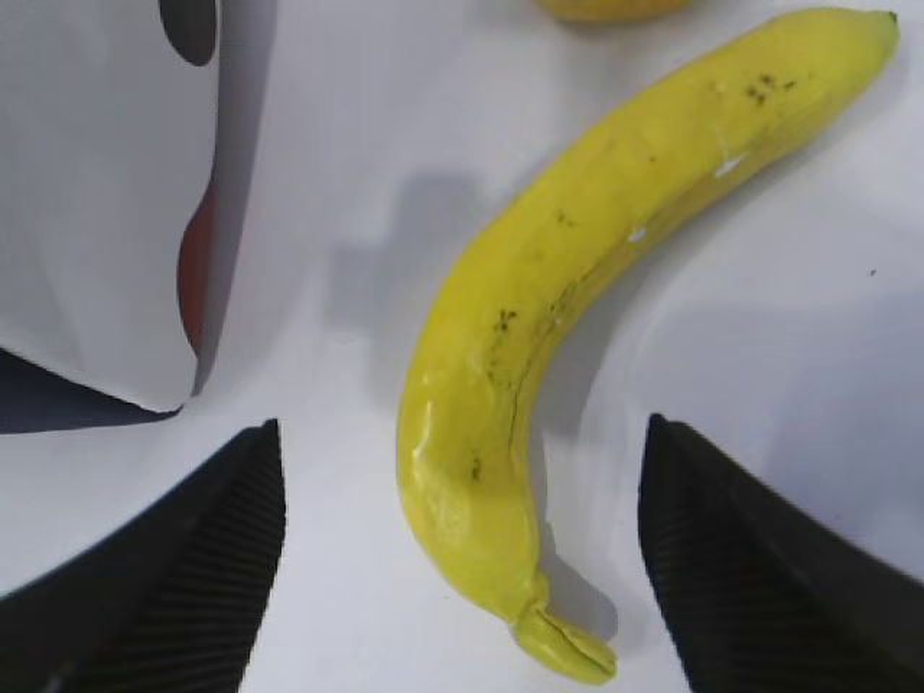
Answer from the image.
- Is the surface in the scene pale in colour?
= Yes, it is pale.
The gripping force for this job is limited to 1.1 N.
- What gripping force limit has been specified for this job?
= 1.1 N
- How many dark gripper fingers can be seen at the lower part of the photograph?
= There are two dark gripper fingers.
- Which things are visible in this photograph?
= The photograph shows a yellow banana, part of another yellow object at the top edge, a grey object at the left, and two dark gripper fingers on a pale surface.
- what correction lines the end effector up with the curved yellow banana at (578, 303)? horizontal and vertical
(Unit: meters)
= 0.031 to the right and 0.003 up
